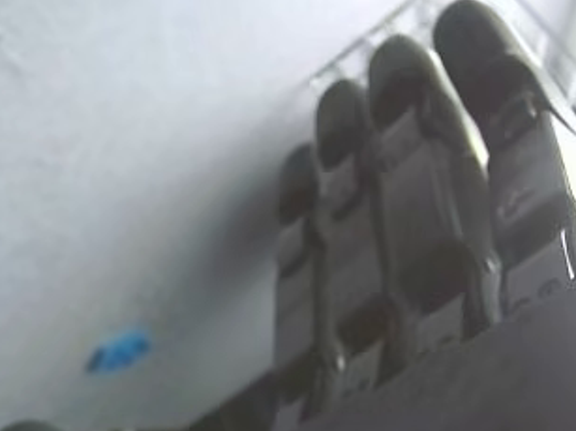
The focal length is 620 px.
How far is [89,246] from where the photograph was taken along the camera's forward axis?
389 mm

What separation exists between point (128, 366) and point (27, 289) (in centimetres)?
22.4

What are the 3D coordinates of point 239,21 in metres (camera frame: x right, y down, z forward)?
(-0.022, -0.092, 0.313)

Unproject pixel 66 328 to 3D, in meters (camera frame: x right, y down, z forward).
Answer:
(-0.159, 0.083, 0.458)

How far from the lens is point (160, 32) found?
0.952 feet

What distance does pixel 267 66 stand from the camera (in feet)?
1.155

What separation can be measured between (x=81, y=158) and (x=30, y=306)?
0.134 metres

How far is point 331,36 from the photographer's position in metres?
0.363

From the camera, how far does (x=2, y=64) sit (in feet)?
0.844

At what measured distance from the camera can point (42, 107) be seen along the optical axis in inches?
11.20

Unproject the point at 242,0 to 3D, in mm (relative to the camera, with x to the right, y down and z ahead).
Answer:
(-20, -98, 303)

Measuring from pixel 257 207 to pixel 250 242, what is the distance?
0.057 m

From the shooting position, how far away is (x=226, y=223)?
1.547 feet

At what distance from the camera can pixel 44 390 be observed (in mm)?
524

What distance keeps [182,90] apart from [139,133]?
0.107 ft

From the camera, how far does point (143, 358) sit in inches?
23.54
